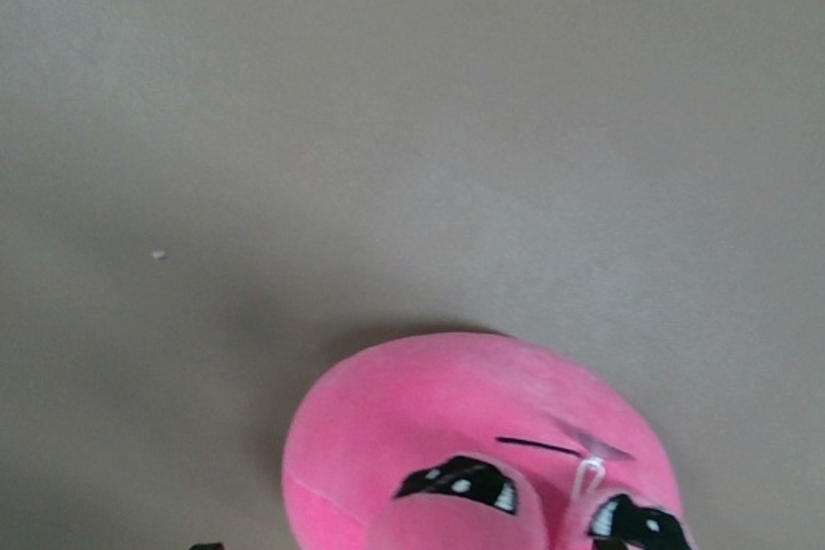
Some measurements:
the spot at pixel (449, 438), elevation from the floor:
12.3cm
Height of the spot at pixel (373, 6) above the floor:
0.0cm
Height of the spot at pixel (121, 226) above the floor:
0.0cm
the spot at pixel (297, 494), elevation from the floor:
9.3cm
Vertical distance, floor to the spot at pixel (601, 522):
16.1cm
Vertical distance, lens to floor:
34.5cm
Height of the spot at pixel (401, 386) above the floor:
9.4cm
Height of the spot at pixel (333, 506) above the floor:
11.2cm
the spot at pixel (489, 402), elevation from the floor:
10.6cm
